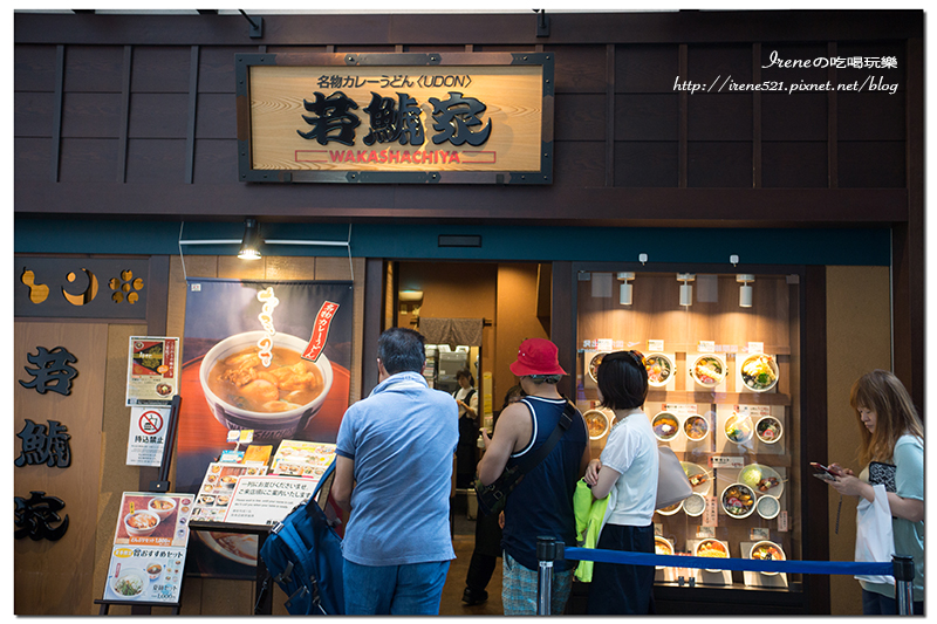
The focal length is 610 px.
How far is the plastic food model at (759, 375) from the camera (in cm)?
404.7
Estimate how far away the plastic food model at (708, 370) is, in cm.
411.7
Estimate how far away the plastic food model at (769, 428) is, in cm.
402.7
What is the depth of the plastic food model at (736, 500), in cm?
402.7
